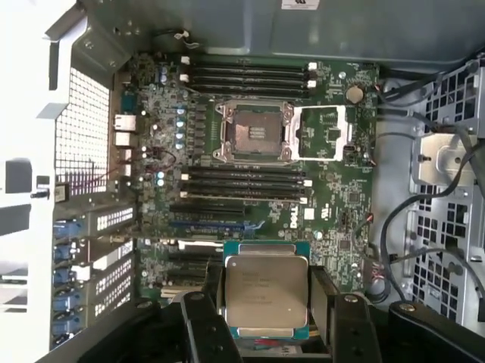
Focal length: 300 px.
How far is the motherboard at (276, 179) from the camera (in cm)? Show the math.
Real size ≈ 28.6 cm
Edge pixels: (135, 175), (371, 182)
Size in pixels = √((371 - 135)² + (182 - 175)²) = 236 px
Depth = focal length · real size / size in pixels = 300 · 28.6 / 236 = 36.4 cm
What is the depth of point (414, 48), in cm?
32.0
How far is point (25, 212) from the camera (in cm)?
35.7
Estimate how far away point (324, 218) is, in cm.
36.5
